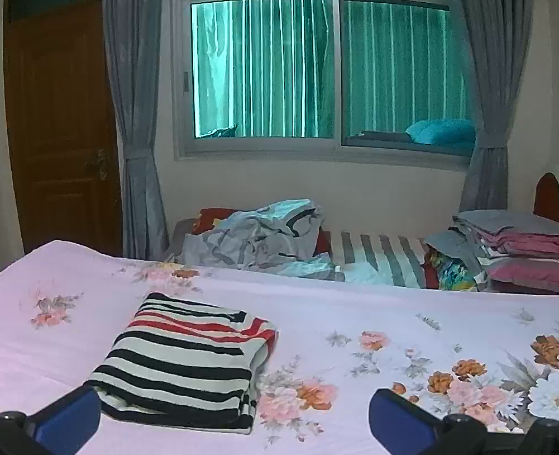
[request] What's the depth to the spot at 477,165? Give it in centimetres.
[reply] roughly 199.3 centimetres
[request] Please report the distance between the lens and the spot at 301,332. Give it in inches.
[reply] roughly 27.1 inches
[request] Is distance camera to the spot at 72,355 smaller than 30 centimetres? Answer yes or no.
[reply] no
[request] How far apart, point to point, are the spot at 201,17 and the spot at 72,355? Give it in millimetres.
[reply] roughly 2054 millimetres
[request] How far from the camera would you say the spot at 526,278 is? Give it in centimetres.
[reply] roughly 115.2 centimetres
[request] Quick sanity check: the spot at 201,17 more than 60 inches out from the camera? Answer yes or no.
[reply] yes
